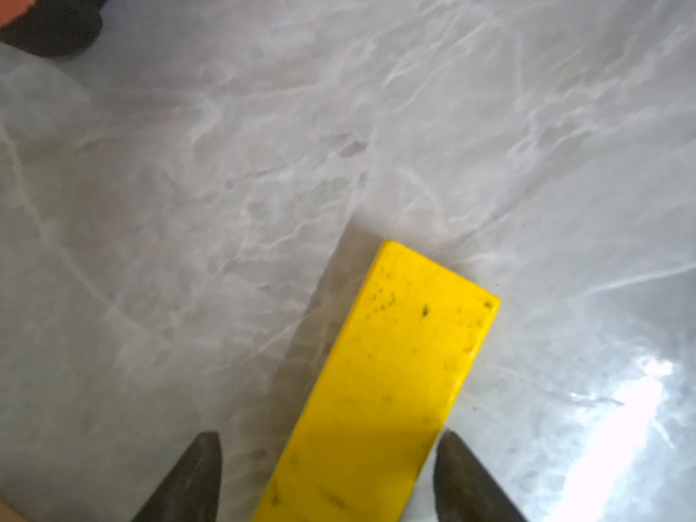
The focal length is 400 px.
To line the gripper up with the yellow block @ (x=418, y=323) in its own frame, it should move 2.1 centimeters right and 2.8 centimeters up.
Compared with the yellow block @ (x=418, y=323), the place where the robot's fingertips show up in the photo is lower.
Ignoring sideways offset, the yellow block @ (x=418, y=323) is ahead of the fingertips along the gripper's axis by 1.2 centimeters.
